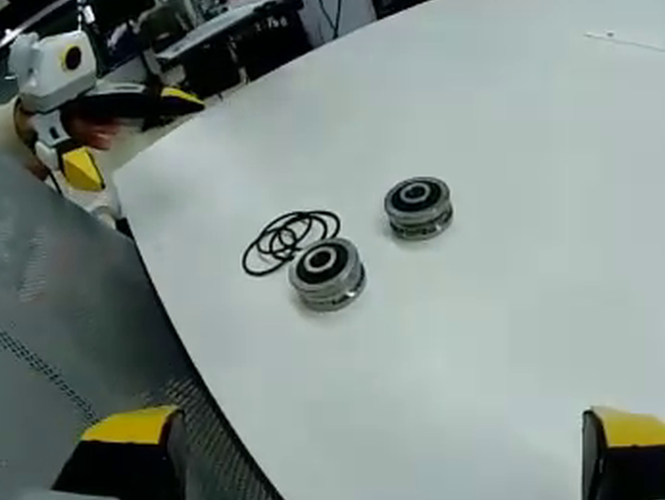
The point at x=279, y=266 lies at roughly 26.5 cm from the camera.
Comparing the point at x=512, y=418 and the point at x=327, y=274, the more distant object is the point at x=327, y=274.
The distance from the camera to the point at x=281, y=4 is 73.5 cm.
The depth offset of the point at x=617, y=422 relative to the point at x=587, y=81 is -23.9 cm.
